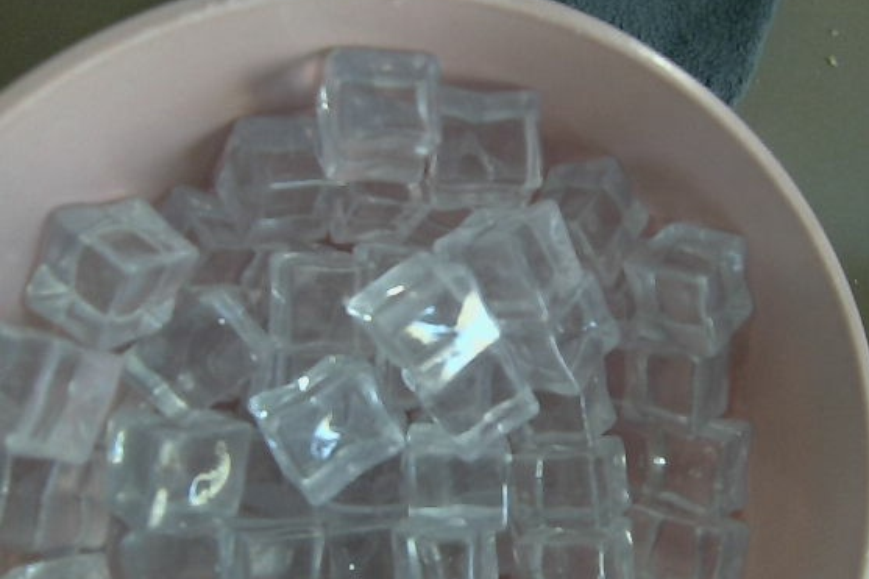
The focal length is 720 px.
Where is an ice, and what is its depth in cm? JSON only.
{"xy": [56, 384], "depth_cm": 13.6}
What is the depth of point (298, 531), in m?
0.167
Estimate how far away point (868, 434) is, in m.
0.157
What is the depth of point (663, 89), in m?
0.141
